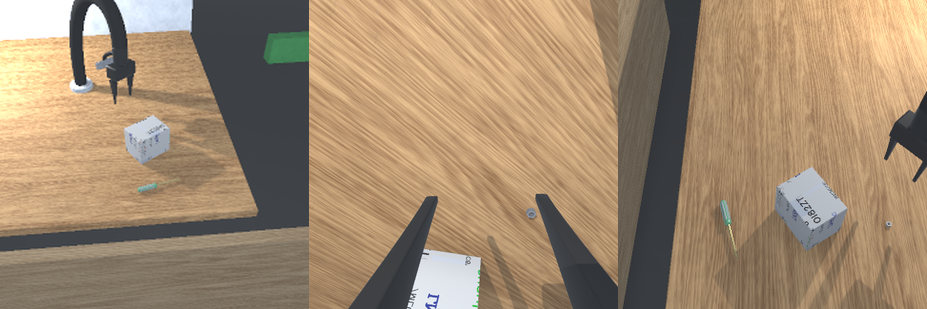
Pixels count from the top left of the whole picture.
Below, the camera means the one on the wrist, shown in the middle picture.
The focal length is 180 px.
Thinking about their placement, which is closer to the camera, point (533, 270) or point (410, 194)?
point (410, 194)

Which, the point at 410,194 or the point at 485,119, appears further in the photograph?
the point at 410,194

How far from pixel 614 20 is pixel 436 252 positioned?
30.0 cm

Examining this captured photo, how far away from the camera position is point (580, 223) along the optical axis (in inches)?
7.70

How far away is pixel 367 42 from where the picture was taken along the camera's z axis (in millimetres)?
157

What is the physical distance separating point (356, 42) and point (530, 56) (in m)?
0.144

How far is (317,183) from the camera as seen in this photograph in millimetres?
225

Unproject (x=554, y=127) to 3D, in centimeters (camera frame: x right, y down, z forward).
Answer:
(8.6, -2.6, 15.8)

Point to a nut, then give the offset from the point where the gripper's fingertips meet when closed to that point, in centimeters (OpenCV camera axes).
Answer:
[532, 214], offset (6.6, 4.1, 8.4)

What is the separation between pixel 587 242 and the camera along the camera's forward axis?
205 millimetres

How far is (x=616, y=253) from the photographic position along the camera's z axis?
20.6cm

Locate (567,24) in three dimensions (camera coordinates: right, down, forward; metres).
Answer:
(0.080, -0.099, 0.127)

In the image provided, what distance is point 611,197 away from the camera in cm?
17.7

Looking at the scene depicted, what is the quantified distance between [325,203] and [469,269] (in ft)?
0.640

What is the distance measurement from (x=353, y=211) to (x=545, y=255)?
0.251 metres

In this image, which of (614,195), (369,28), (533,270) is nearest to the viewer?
(369,28)

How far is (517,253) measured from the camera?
0.228 metres

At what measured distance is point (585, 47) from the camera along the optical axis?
0.131m

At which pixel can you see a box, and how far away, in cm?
[446, 281], 20.9 cm
